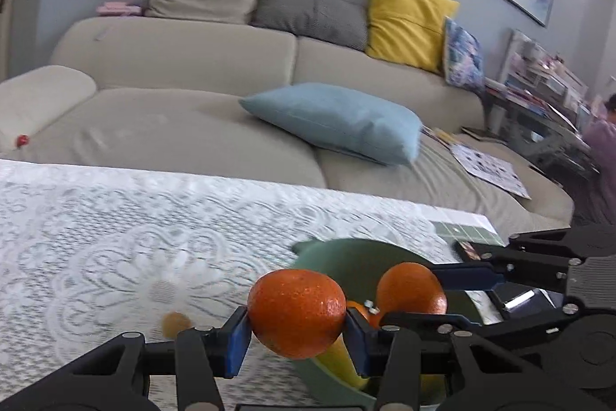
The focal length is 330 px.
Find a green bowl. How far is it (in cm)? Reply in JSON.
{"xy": [356, 265], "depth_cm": 34.7}
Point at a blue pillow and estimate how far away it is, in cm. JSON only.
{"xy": [343, 120], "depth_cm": 74.1}
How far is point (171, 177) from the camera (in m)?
0.524
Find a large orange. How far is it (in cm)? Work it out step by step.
Position in the image: (297, 309)
Edges: (247, 303), (343, 323)
Size in pixels = sqrt((343 - 247)^2 + (323 - 303)^2) = 98 px
Physical size ≈ 4.2 cm
Distance from the camera = focal length * physical size / size in pixels = 330 * 4.2 / 98 = 14.1 cm
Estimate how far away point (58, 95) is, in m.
0.738
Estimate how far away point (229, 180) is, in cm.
56.1
